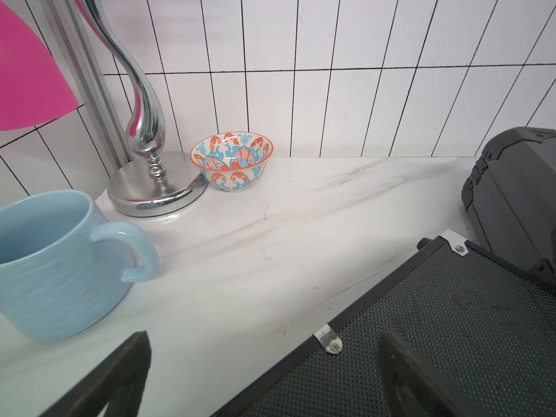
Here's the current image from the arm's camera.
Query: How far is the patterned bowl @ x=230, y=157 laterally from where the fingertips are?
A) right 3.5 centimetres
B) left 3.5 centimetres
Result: B) left 3.5 centimetres
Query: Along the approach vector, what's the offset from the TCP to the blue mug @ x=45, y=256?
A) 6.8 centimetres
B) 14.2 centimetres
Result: A) 6.8 centimetres
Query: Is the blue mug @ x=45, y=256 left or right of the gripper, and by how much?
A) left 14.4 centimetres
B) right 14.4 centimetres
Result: A) left 14.4 centimetres
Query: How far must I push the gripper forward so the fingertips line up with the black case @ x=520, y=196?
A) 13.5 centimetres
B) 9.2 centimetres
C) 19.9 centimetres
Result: A) 13.5 centimetres
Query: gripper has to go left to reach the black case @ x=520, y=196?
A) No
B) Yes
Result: A) No
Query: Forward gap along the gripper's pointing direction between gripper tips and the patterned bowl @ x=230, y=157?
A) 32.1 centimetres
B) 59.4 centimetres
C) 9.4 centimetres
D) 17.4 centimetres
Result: A) 32.1 centimetres
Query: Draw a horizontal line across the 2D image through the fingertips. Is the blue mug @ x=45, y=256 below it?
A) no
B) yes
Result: A) no
